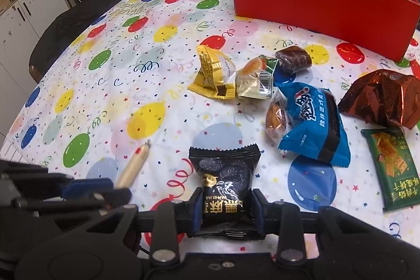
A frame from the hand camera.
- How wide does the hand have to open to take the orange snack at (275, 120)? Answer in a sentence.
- It measures about 2 centimeters.
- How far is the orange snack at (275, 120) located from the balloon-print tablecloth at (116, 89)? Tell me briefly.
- Roughly 21 centimeters.
